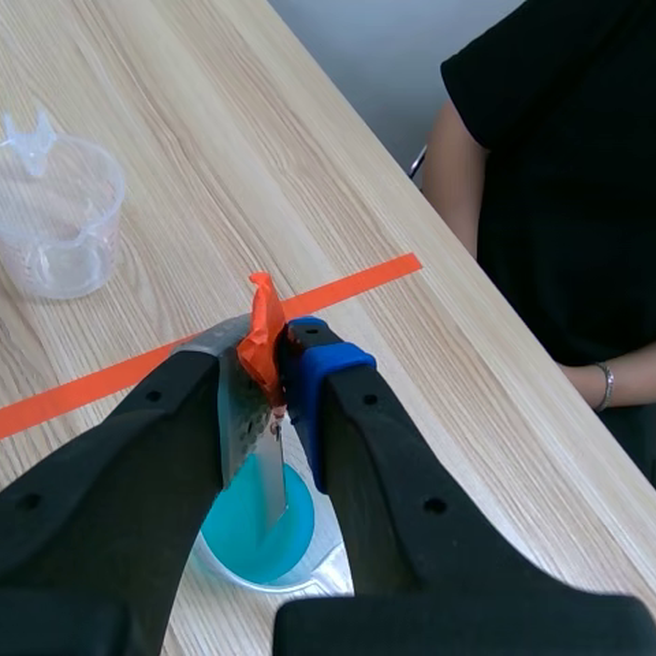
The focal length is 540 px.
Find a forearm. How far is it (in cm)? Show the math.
Pixel: (453, 183)
Endpoints: (424, 175), (483, 181)
Span in pixels = √((483 − 424)² + (181 − 175)²) = 59 px
True span ≈ 7.7 cm
Distance from the camera = focal length × true span ÷ span in pixels = 540 × 7.7 ÷ 59 = 70.5 cm
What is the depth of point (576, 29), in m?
0.568
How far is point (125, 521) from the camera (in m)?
0.074
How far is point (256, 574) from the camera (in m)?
0.317
